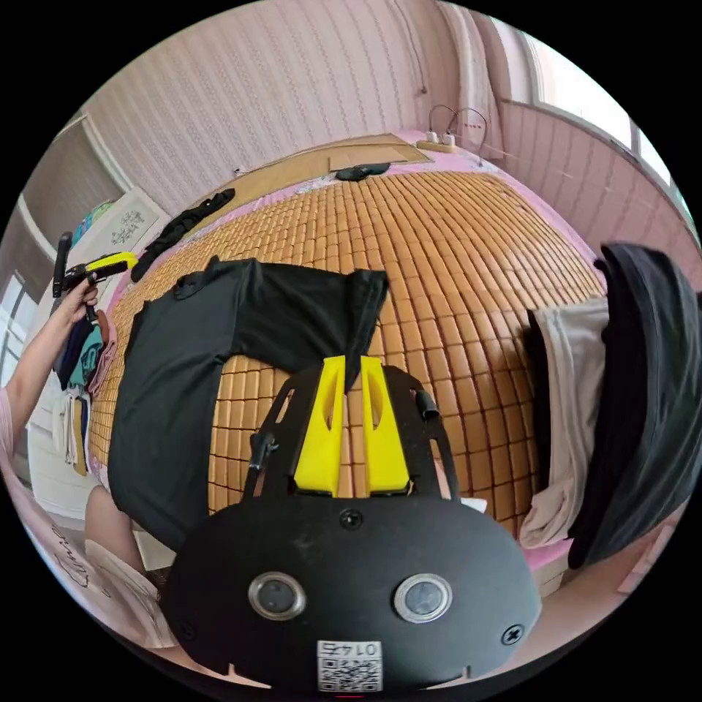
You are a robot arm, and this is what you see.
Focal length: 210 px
Input: How far is the point at 525,303 to the point at 299,188, in m? Number only.
Output: 0.730
Input: The point at 258,184 closer than 0.3 m to the lens?
Output: no
Input: Would you say the point at 499,230 or the point at 299,188 is farther from the camera?
Output: point at 299,188
Input: Depth to the point at 518,271, please. Give it in m. Number only.
Output: 0.246
Input: depth from camera for the point at 393,330
Give it in m. Number only.
Output: 0.249
